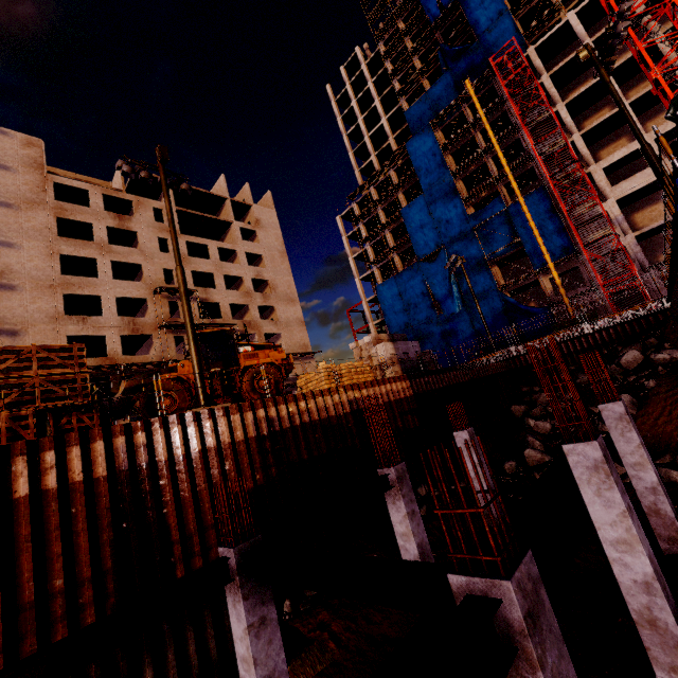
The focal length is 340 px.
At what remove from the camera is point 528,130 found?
35.4 m

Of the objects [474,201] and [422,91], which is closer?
[474,201]

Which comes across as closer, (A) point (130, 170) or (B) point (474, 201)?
(A) point (130, 170)

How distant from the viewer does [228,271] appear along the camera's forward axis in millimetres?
43406

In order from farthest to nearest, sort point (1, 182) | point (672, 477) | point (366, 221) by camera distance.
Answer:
point (366, 221) > point (1, 182) > point (672, 477)

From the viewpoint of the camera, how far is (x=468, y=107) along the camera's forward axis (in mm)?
43188

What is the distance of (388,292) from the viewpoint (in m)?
49.4

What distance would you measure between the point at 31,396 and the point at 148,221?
116 ft

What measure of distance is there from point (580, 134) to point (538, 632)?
46063mm

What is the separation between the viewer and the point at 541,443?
21.2 metres

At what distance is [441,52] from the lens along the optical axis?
4778 centimetres

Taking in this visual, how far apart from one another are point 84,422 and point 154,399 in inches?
143

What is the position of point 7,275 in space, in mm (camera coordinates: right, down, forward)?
(-27390, -5215, 28047)

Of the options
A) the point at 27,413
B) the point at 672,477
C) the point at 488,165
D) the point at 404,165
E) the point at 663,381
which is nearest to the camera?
the point at 27,413

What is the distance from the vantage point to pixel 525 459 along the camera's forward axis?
20.3 m

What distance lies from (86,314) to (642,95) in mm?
58956

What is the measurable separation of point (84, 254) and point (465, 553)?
40.3 meters

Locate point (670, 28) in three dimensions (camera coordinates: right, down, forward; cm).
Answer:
(2957, -2777, 3028)

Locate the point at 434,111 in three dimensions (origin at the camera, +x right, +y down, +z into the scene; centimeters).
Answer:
(1360, -3224, 4809)

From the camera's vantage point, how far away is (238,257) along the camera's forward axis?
45500mm

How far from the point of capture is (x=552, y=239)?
35.1 metres

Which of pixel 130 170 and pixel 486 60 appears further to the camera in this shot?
pixel 486 60

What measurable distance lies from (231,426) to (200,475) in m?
1.83
